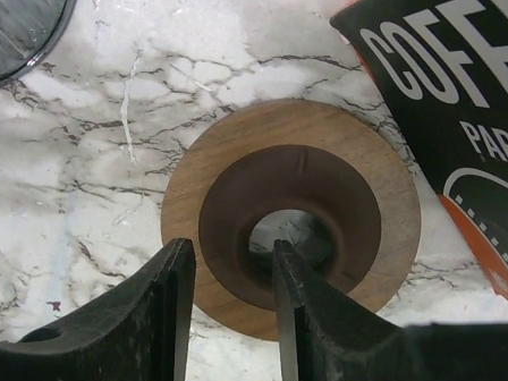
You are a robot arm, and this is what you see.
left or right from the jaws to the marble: Left
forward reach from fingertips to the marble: 41 mm
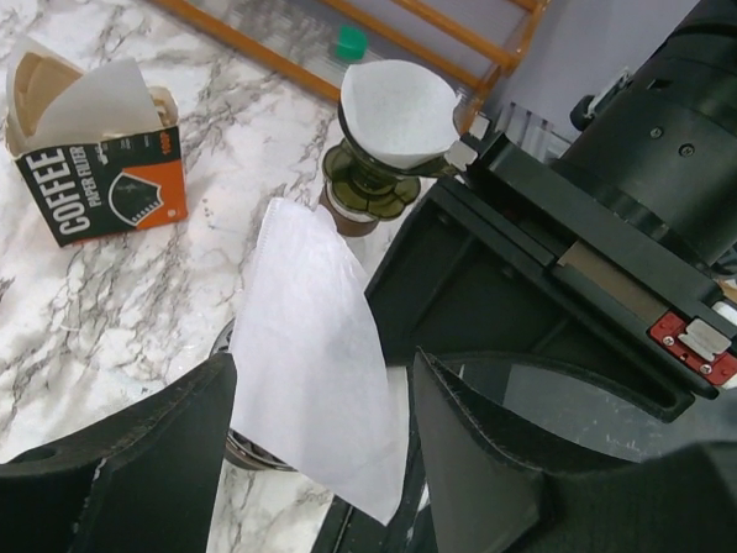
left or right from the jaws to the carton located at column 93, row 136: Left
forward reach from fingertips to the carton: 288 mm
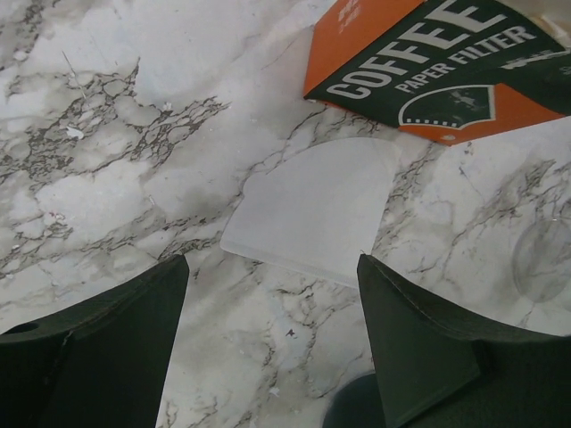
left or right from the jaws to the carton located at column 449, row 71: Right
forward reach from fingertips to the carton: 90 mm
